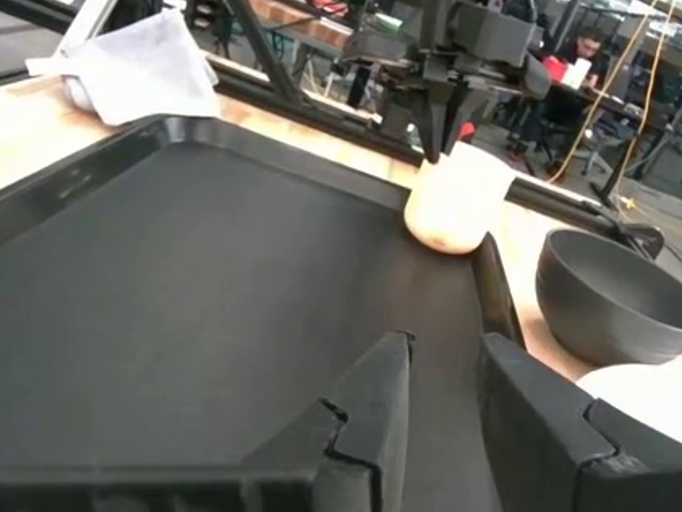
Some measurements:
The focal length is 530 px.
Operator: Tell me how far into the scene the mug at pixel [454, 201] sits, measured from the camera. (Unit: cm)
Robot: 49.2
Operator: How far must I translate sideways so my jaws align with the mug at pixel [454, 201]? (Unit: cm) Count right as positive.
Robot: 3.9
